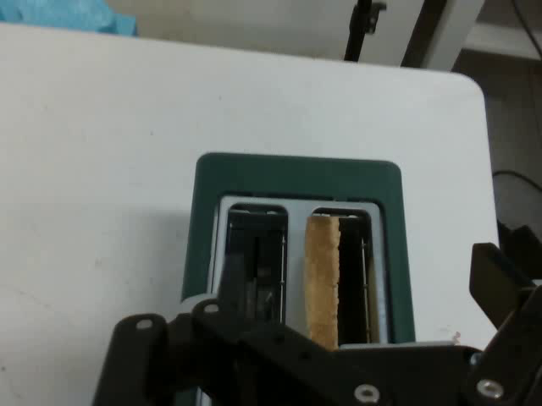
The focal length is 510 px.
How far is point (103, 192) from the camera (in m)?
0.480
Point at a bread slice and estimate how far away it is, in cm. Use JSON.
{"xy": [323, 234], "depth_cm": 24.5}
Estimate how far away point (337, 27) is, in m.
1.138
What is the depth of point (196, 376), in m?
0.134
